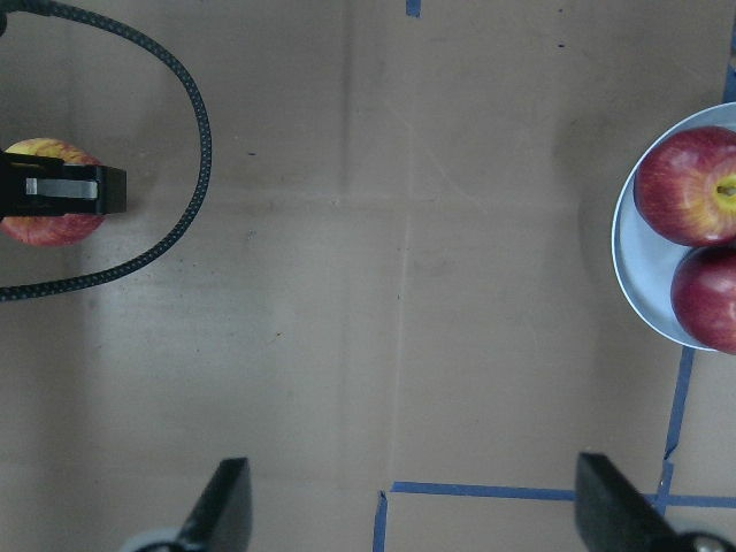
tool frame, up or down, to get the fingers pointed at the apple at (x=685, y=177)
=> Up
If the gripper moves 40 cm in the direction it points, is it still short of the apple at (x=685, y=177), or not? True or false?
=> False
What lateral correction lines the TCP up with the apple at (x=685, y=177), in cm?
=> 18.6 cm right
